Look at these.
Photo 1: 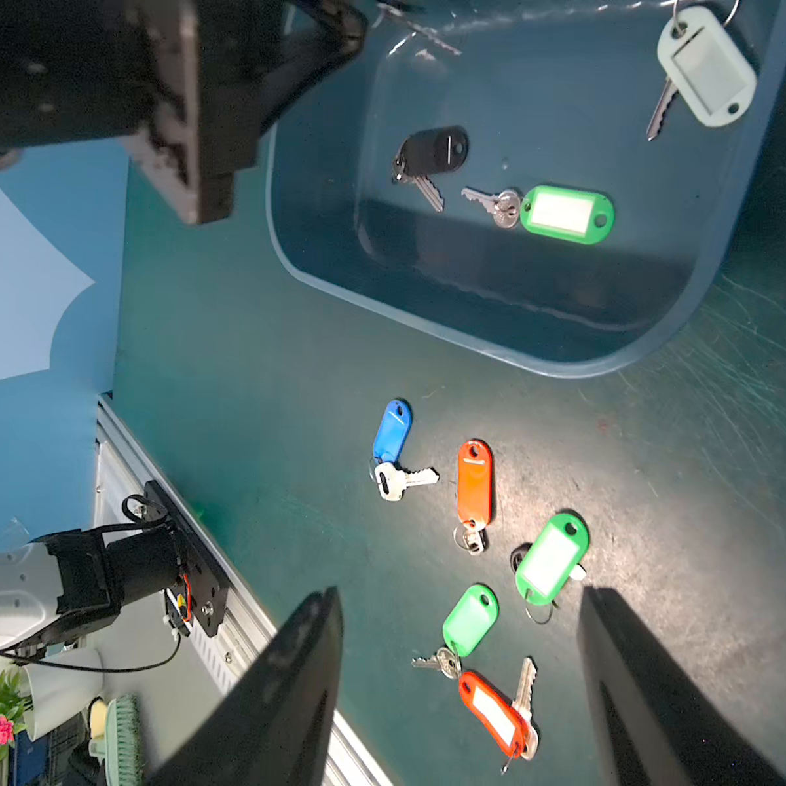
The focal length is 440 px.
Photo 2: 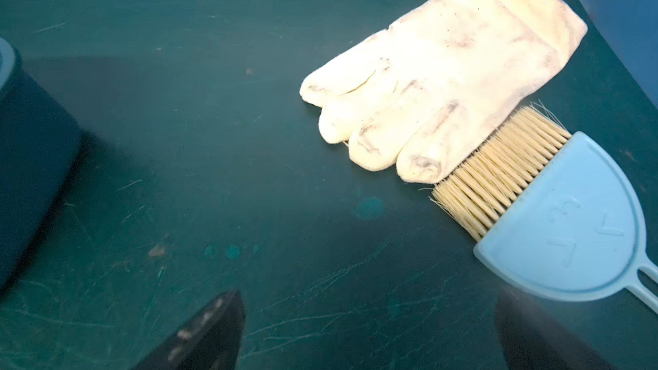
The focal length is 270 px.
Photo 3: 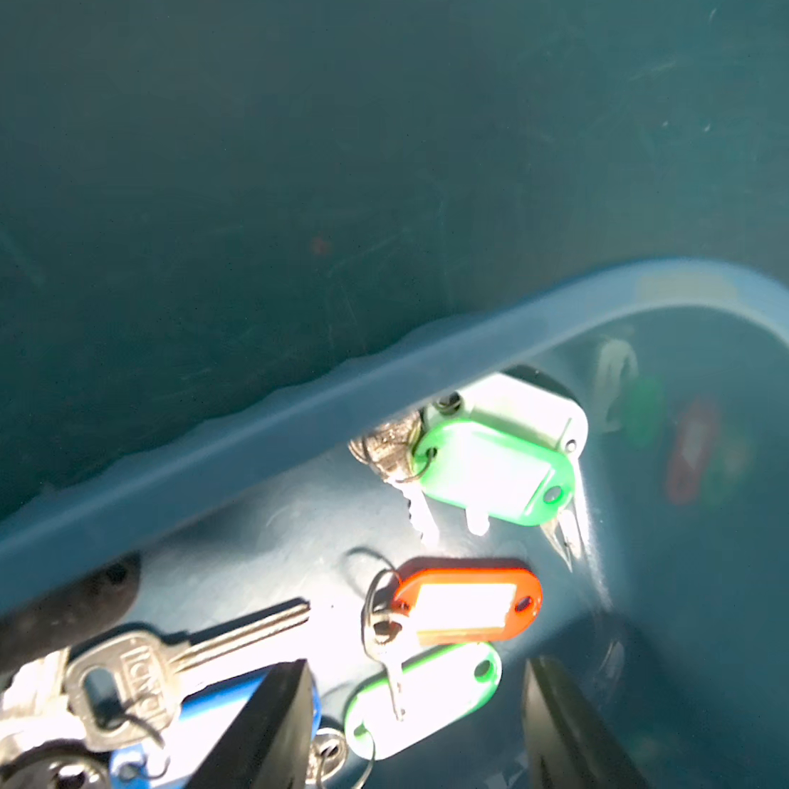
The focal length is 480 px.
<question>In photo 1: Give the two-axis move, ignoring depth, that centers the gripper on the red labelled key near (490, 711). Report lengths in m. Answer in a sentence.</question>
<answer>You point straight at the red labelled key near (490, 711) after moving 0.020 metres to the right and 0.192 metres down.</answer>
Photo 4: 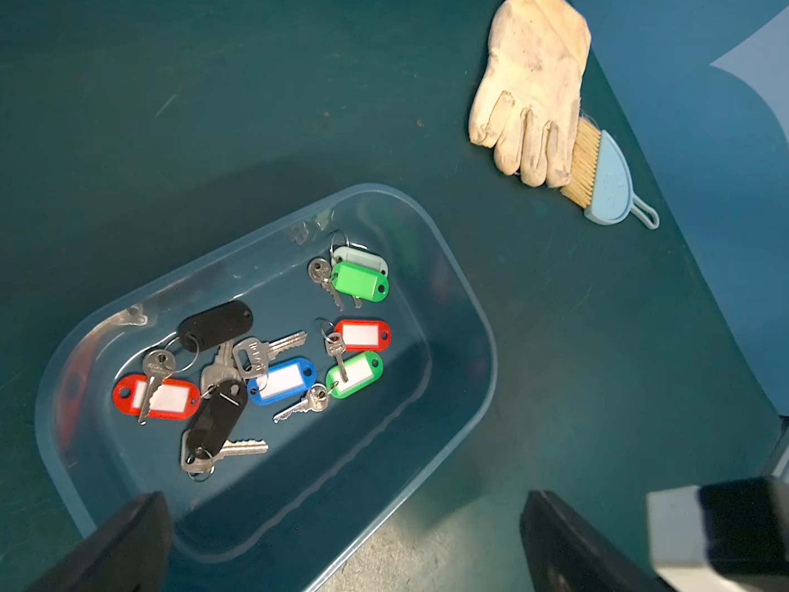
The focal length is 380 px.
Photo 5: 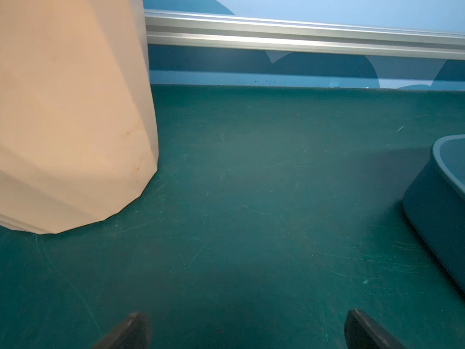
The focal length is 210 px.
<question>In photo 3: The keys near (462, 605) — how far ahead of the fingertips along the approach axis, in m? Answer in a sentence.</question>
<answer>The keys near (462, 605) lie ahead of the gripper tips, along the gripper axis, by 0.034 metres.</answer>
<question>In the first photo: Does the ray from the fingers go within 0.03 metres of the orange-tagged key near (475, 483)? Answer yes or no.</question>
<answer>no</answer>
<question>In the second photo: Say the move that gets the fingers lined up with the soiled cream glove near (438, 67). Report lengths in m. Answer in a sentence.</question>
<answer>The lateral and vertical move bringing the gripper in line with the soiled cream glove near (438, 67) is 0.060 metres to the right and 0.047 metres up.</answer>
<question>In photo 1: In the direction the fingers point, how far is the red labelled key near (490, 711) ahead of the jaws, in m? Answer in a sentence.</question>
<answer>Counting only the direction the gripper points, the red labelled key near (490, 711) is ahead of the jaw tips by 0.089 metres.</answer>
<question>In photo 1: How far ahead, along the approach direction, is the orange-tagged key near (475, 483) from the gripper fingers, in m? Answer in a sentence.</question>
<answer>Measured along the approach axis, the fingertips are short of the orange-tagged key near (475, 483) by 0.144 metres.</answer>
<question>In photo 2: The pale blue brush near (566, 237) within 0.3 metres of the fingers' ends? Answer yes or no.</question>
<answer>yes</answer>
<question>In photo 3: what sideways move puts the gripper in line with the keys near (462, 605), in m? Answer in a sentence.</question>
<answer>The horizontal offset in the image from the tool tip to the keys near (462, 605) is 0.013 metres to the right.</answer>
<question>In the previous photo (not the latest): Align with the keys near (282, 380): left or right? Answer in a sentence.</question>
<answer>Compared with the jaws, the keys near (282, 380) are off to the left.</answer>
